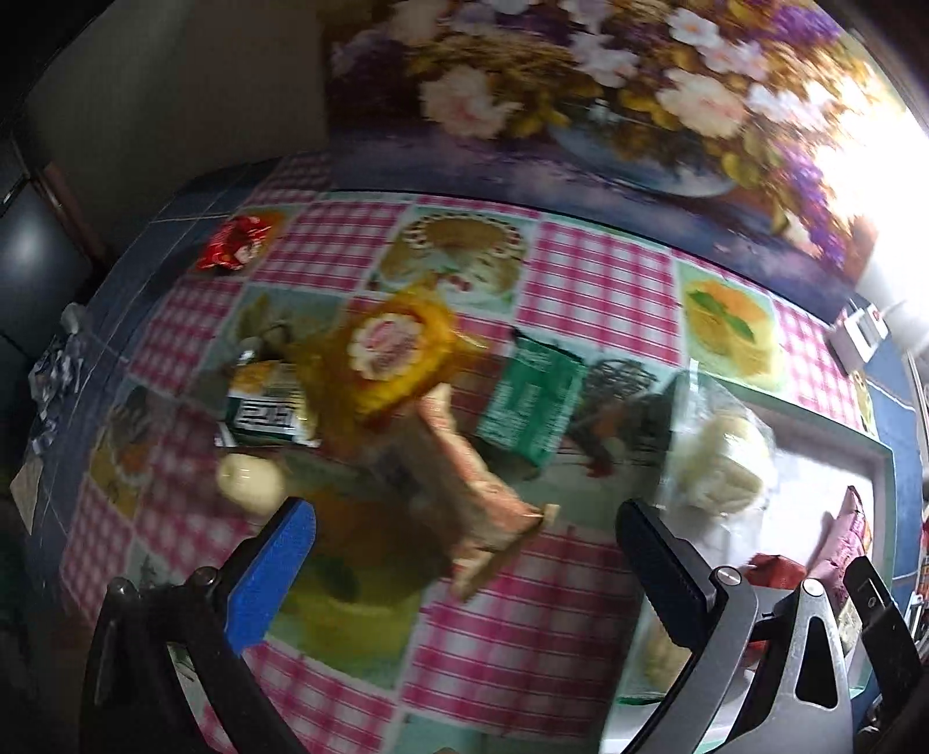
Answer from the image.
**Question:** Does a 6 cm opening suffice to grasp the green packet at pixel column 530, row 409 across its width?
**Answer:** yes

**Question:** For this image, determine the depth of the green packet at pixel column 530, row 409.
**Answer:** It's roughly 184 mm from the lens.

